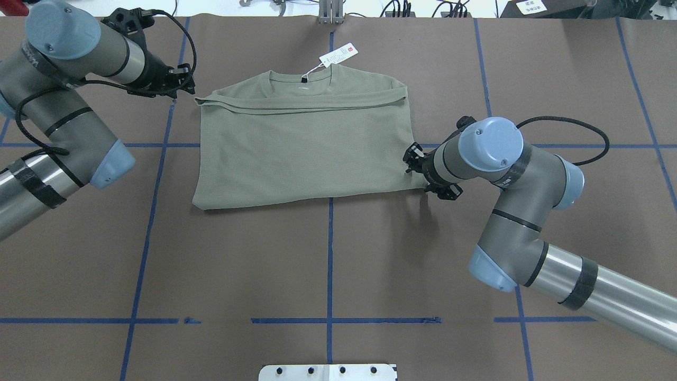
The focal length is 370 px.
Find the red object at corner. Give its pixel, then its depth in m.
(10, 8), 1.119 m
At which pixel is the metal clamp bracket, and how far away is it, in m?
(282, 3), 1.192 m
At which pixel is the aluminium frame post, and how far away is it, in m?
(330, 11), 0.991 m
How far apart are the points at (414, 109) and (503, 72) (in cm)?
27.0
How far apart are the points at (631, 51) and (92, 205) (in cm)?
143.1
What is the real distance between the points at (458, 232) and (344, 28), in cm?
63.1
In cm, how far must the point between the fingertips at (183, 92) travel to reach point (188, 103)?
12.7
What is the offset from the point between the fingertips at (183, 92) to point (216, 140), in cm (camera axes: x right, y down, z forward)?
4.8, 9.6, 7.2
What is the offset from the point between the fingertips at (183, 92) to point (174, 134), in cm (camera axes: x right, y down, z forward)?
-5.8, 8.0, 8.5
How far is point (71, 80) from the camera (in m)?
0.543
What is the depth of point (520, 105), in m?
0.941
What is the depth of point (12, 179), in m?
0.509
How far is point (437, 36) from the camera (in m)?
1.024
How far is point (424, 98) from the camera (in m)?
0.949
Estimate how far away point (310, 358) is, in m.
0.733
